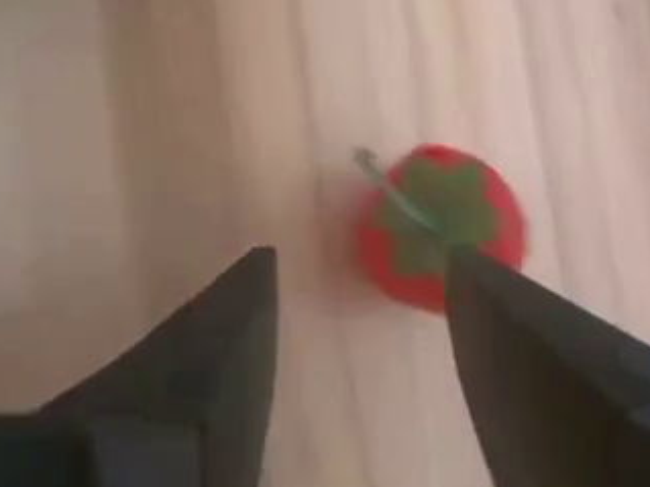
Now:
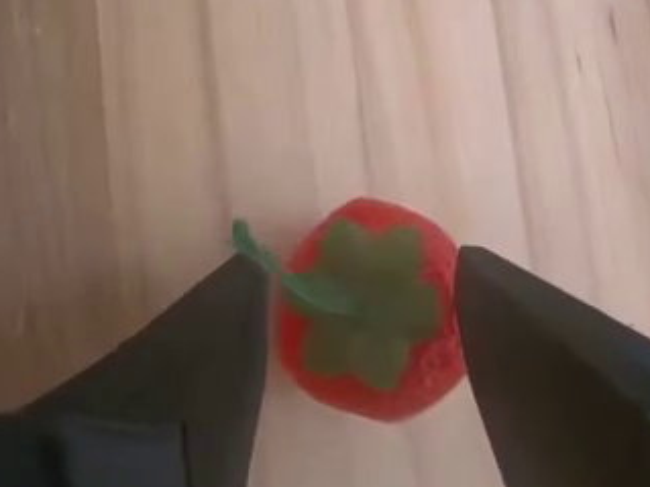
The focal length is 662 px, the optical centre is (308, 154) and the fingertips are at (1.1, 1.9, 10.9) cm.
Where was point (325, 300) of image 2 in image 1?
[414, 213]
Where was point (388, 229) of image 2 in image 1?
[457, 166]
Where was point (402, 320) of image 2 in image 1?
[470, 237]
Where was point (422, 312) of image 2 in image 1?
[487, 232]
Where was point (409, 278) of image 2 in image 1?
[475, 202]
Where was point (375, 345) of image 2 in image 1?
[447, 255]
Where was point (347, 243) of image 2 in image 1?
[424, 175]
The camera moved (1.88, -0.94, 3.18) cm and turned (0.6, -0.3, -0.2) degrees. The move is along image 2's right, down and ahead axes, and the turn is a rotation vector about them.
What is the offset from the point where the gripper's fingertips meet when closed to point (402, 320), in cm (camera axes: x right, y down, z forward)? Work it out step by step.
Same point in image 1: (470, 237)
Lens distortion: small
Without the rotation = (470, 237) rotated by (-0.6, 0.3, 0.2) degrees = (474, 245)
Disparity in y = 245 - 320 = -75 px
Pixels from centre = 245 - 154 = 91 px
Depth = (focal length * move down - pixels from centre * move ahead) / disparity = (662 * (-0.94) - 91 * 3.18) / (-75) = (-622.28 - 289.38) / (-75) = -911.66 / (-75) = 12.2 cm
Right of the camera = (x - centre x) * depth / focal length = (402 - 308) * 12.2 / 662 = 1.7 cm
Down from the camera = (y - centre y) * depth / focal length = (320 - 154) * 12.2 / 662 = 3.1 cm
From the fingertips = (right, down, depth) - fingertips = (1.7, 3.1, 12.2) - (1.1, 1.9, 10.9) = (0.6, 1.2, 1.3) cm
Between the fingers? maybe
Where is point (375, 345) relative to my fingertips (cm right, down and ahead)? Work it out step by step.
Same point in image 1: (447, 255)
Lens distortion: small
Without the rotation = (447, 255) rotated by (-0.6, 0.3, 0.2) degrees = (450, 263)
Disparity in y = 263 - 345 = -82 px
Pixels from centre = 263 - 154 = 109 px
Depth = (focal length * move down - pixels from centre * move ahead) / disparity = (662 * (-0.94) - 109 * 3.18) / (-82) = (-622.28 - 346.62) / (-82) = -968.9 / (-82) = 11.8 cm
Right of the camera = (x - centre x) * depth / focal length = (375 - 308) * 11.8 / 662 = 1.2 cm
Down from the camera = (y - centre y) * depth / focal length = (345 - 154) * 11.8 / 662 = 3.4 cm
From the fingertips = (right, down, depth) - fingertips = (1.2, 3.4, 11.8) - (1.1, 1.9, 10.9) = (0.1, 1.5, 0.9) cm
Between the fingers? maybe
